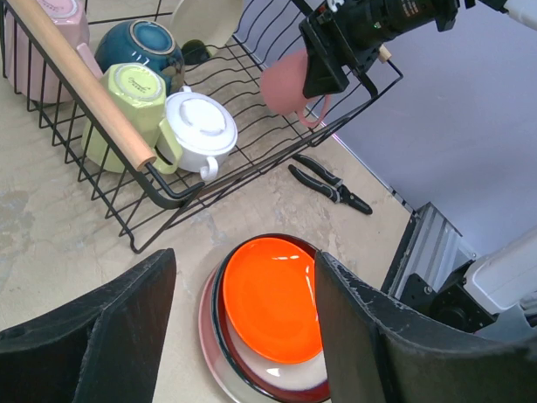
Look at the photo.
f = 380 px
Which way do you tap the salmon mug at (284, 77), right or left in this view, to close the gap between it and the yellow-green mug at (133, 84)?

left

Using only one horizontal arrow key, which one, right or left, walks a crosshair from the salmon mug at (284, 77) onto the yellow-green mug at (133, 84)?

left

